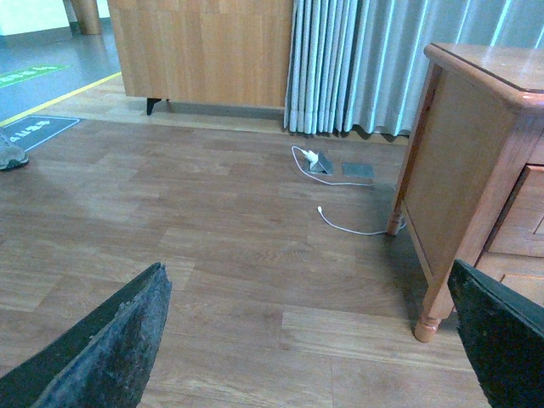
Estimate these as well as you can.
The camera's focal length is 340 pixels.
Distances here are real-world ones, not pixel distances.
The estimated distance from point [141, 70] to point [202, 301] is 141.1 cm.
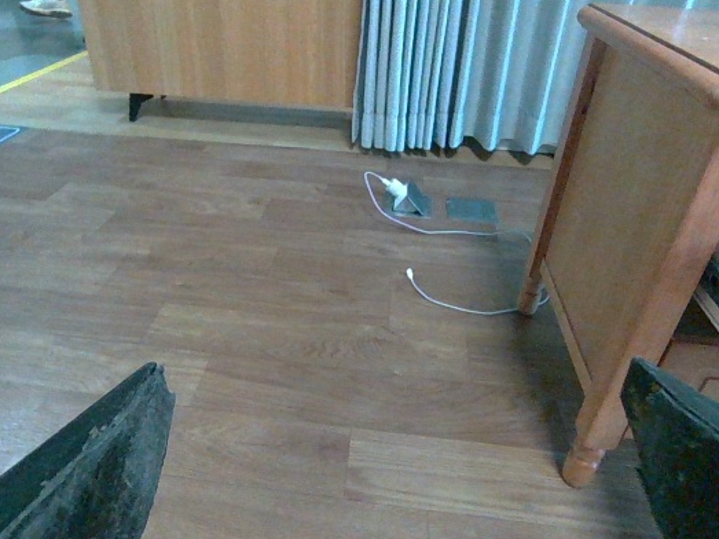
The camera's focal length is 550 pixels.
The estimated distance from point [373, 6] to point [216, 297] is 90.8 cm.
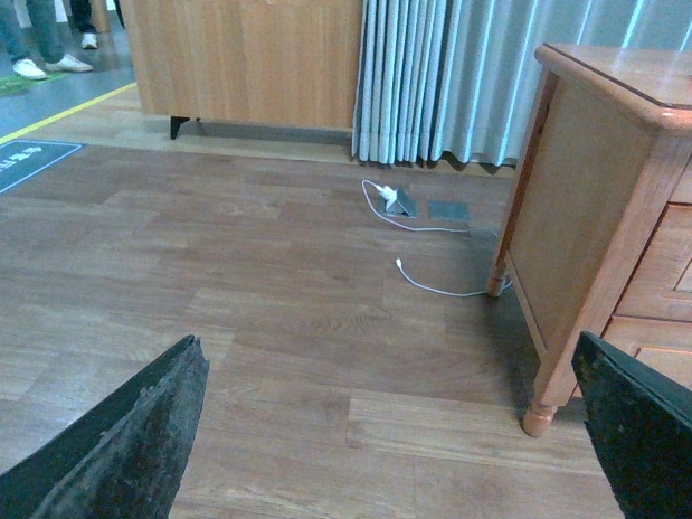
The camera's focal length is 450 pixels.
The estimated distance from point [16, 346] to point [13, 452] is 26.1 cm.
